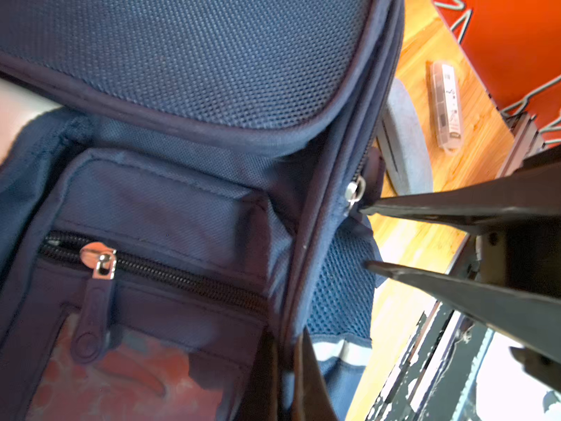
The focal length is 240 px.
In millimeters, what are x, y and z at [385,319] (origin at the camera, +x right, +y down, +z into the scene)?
(129, 124, 291)

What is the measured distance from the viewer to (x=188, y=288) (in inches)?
4.15

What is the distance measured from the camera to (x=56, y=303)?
101 mm

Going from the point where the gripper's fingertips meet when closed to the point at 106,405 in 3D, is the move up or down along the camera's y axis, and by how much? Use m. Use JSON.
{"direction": "down", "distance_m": 0.029}

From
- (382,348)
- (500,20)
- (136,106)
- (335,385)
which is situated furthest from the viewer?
(500,20)

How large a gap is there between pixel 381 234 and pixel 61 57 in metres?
0.31

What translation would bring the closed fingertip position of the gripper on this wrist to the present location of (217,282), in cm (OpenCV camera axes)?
(-2.9, -1.8, 1.1)

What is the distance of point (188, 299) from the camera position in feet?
0.35

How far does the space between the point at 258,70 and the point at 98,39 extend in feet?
0.18

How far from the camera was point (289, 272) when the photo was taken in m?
0.09

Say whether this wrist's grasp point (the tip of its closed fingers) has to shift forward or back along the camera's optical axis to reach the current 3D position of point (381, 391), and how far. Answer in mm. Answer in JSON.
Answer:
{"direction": "forward", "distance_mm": 186}

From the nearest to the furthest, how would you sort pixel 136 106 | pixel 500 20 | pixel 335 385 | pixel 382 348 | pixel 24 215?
pixel 136 106, pixel 24 215, pixel 335 385, pixel 382 348, pixel 500 20

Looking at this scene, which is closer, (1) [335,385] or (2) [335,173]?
(2) [335,173]

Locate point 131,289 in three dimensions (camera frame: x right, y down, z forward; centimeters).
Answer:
(-6.4, 3.2, 10.4)

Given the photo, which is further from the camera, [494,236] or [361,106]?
[494,236]

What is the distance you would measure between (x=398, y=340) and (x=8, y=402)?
1.092ft

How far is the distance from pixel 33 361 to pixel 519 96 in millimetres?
745

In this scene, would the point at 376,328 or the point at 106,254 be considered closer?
the point at 106,254

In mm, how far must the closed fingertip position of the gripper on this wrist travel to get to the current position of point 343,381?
57

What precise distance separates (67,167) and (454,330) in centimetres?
44.1

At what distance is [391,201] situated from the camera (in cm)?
12.0

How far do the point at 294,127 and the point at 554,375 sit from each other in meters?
0.16

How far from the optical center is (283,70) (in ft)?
0.27

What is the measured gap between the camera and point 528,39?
404 mm

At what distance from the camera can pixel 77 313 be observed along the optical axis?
0.333 feet

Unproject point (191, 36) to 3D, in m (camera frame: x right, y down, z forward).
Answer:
(-0.032, -0.057, 0.082)

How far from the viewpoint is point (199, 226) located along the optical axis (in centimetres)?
10.6
